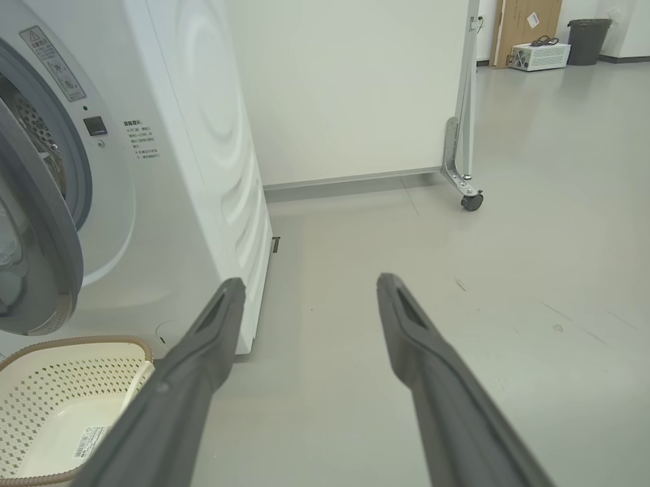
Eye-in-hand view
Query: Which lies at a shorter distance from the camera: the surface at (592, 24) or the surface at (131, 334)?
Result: the surface at (131, 334)
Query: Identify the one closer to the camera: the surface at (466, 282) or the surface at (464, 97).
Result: the surface at (466, 282)
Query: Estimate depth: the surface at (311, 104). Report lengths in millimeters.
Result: about 979 mm
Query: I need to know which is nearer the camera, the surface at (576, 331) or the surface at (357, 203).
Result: the surface at (576, 331)
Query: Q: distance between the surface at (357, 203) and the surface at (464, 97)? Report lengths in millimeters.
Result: about 450 mm
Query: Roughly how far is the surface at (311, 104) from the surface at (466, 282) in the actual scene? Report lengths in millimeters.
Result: about 648 mm
